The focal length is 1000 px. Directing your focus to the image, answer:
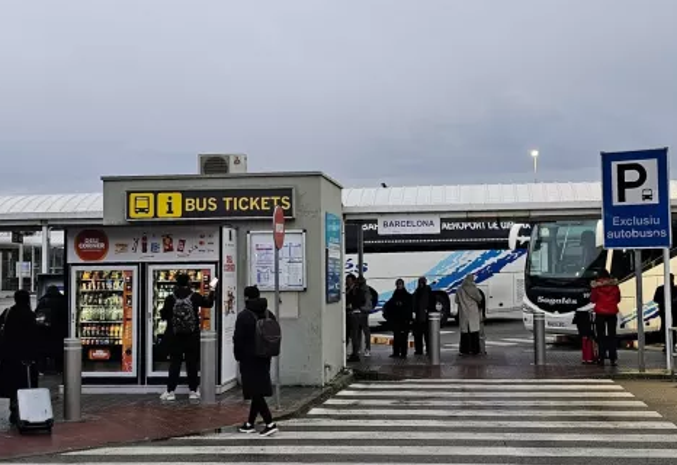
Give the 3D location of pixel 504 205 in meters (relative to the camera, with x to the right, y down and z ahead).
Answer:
(3.98, -0.65, 23.99)

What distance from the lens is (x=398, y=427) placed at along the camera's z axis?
12062 mm

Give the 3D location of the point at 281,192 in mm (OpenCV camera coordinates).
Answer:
(-926, -644, 16018)

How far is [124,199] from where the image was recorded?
1582cm

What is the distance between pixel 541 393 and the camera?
15.4m

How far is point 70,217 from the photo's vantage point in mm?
21978

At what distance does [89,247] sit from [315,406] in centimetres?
432

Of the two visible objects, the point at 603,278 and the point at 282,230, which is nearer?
the point at 282,230

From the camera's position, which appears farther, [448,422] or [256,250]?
[256,250]

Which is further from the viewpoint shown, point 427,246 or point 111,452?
point 427,246

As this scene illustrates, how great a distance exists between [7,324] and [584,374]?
33.4 ft

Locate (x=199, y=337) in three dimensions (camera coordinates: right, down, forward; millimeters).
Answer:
(-1986, 1504, 14283)

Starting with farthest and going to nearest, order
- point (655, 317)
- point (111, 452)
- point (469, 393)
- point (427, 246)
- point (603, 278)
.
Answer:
point (427, 246)
point (655, 317)
point (603, 278)
point (469, 393)
point (111, 452)

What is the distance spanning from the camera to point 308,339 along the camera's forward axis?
52.5 ft

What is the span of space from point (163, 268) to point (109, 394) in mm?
2065

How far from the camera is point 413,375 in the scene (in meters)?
18.1

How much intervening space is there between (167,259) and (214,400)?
99.4 inches

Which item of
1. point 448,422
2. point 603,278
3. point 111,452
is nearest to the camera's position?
point 111,452

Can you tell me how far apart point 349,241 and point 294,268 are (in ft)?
51.8

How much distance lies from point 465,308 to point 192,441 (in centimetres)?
1114

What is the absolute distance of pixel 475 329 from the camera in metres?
21.5

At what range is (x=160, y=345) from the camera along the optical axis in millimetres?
15214

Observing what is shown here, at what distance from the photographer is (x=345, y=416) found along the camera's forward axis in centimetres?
1314
